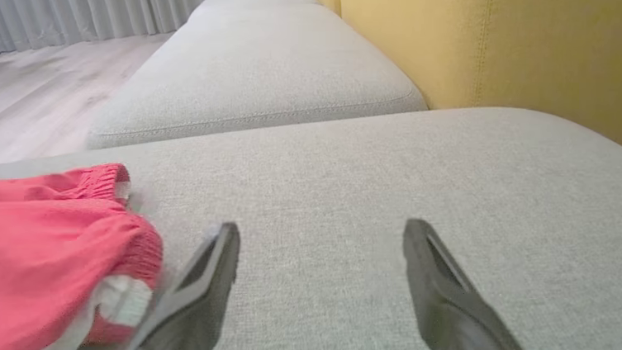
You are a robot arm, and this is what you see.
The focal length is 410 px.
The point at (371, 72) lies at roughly 69.3cm from the camera.
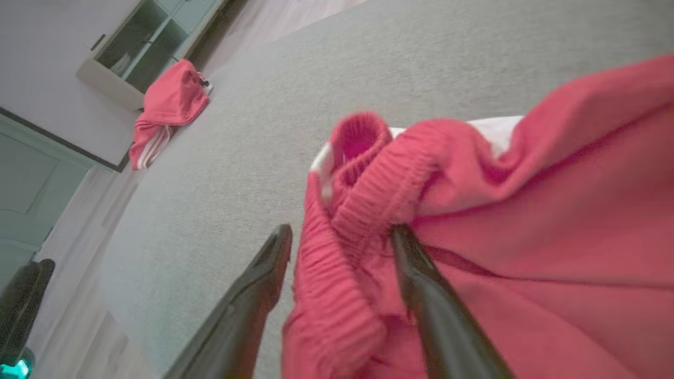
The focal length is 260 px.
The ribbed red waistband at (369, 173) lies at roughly 9.8cm from the camera.
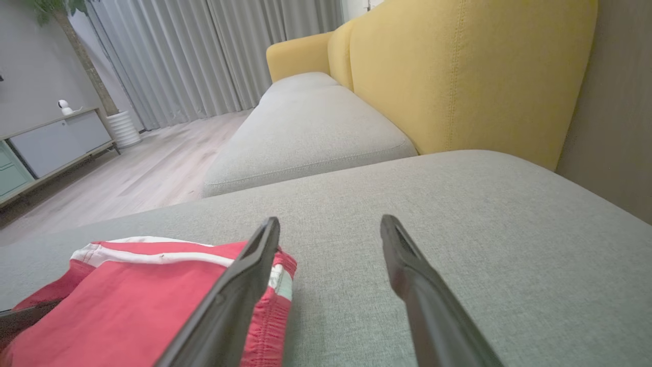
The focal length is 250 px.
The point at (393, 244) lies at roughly 9.0cm from the camera.
